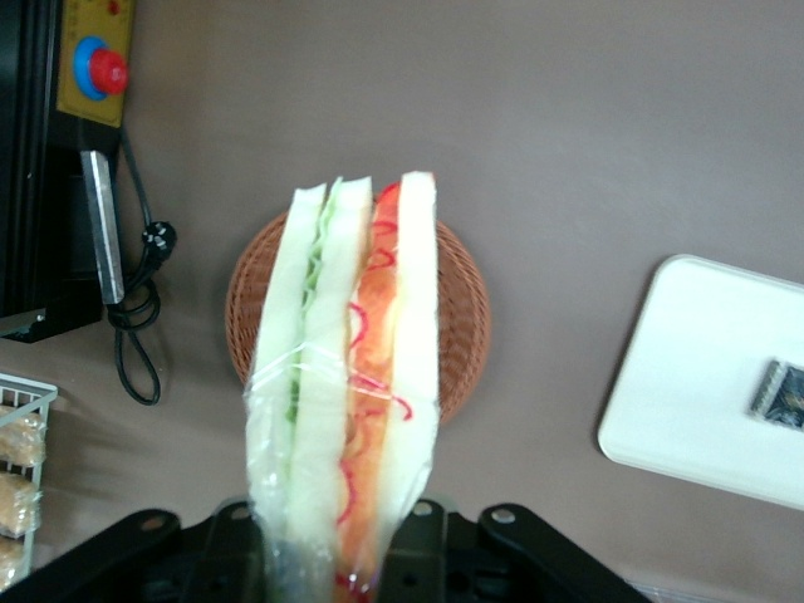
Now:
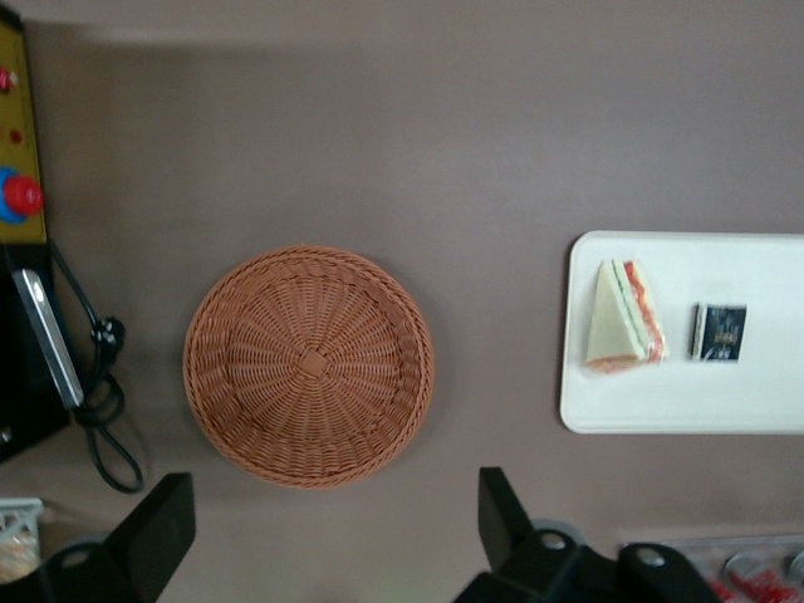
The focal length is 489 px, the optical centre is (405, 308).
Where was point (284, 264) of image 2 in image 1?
hidden
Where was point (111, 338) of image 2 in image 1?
[161, 243]
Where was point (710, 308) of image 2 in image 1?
[791, 368]
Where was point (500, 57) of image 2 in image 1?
[642, 41]
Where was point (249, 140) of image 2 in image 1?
[351, 69]
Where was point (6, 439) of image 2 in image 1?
[39, 319]
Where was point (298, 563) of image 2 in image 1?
hidden
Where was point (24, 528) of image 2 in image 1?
[35, 410]
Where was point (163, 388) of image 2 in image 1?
[201, 308]
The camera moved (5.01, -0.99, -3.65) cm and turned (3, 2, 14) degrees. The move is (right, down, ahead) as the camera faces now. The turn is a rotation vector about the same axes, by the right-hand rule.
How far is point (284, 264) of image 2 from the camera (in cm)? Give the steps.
Match in image 1: hidden, so can't triangulate
Depth by eye ≈ 56.4 cm
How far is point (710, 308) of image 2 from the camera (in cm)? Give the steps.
Match in image 1: (791, 368)
Lens distortion: small
Without the rotation = (791, 368) rotated by (-3, -2, -14) degrees = (771, 301)
Parallax in x = 771 − 710 = 61 px
Pixels from centre = 771 − 405 = 366 px
Depth = (focal length × move right − pixels from centre × move ahead) ÷ parallax = (489 × 5.01 − 366 × (-3.65)) ÷ 61 = (2449.89 − (-1335.9)) ÷ 61 = 3785.79 ÷ 61 = 62.1 cm
